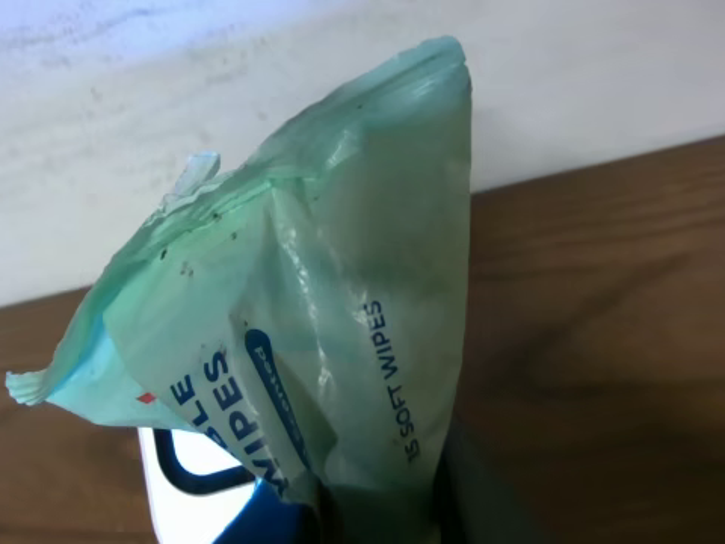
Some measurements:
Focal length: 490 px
distance camera the surface at (411, 44)
[millimeters] Just the number.
198
From this vantage point, how far off is the surface at (627, 514), in millimeters? Just the number.
182
How far would I have to move to get from the surface at (106, 253) to the surface at (710, 286) in a straight line, in millimeters? Just the number.
314
